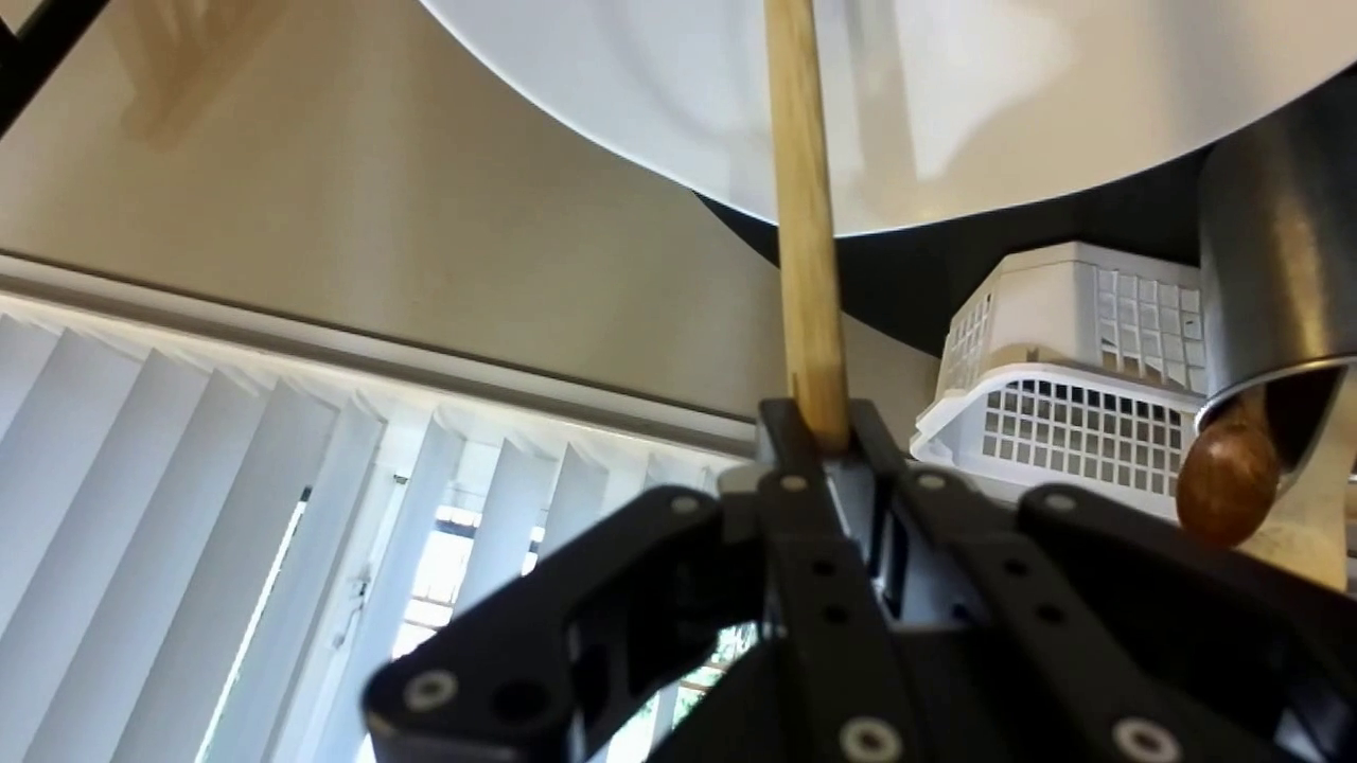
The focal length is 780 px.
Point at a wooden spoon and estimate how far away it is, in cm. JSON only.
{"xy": [809, 243], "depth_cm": 16.2}
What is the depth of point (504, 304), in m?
0.746
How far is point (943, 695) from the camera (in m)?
0.085
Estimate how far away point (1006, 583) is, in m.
0.095
